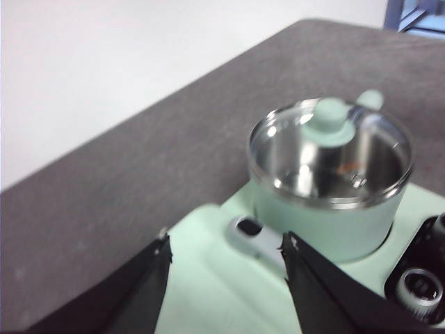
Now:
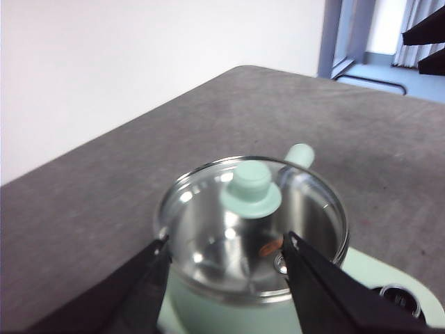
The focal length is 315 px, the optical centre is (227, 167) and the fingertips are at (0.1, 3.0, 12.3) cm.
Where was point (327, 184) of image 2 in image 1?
[397, 122]
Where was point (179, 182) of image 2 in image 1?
[267, 118]
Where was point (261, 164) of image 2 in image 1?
[338, 102]
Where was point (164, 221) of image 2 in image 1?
[255, 148]
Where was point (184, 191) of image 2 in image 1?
[271, 125]
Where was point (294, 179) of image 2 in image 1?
[364, 121]
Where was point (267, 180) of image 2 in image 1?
[343, 115]
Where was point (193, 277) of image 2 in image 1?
[280, 188]
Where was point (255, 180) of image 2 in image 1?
[333, 114]
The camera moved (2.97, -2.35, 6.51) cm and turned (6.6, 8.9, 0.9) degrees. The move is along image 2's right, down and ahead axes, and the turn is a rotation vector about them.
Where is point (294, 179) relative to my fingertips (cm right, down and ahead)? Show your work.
Match in image 1: (364, 121)
Lens distortion: small
Without the rotation = (364, 121) rotated by (-6.6, -8.9, -0.9) degrees = (308, 157)
Disparity in y = 157 − 179 = -22 px
Pixels from centre = 157 − 167 = -10 px
Depth = (focal length × move down − pixels from centre × move ahead) ÷ disparity = (315 × (-2.35) − (-10) × 6.51) ÷ (-22) = (-740.25 − (-65.1)) ÷ (-22) = -675.15 ÷ (-22) = 30.7 cm
Right of the camera = (x − centre x) × depth ÷ focal length = (294 − 227) × 30.7 ÷ 315 = 6.5 cm
Down from the camera = (y − centre y) × depth ÷ focal length = (179 − 167) × 30.7 ÷ 315 = 1.2 cm
From the fingertips = (right, down, depth) − fingertips = (6.5, 1.2, 30.7) − (0.1, 3.0, 12.3) = (6.4, -1.8, 18.4) cm
Is that point where the fingertips would close? no
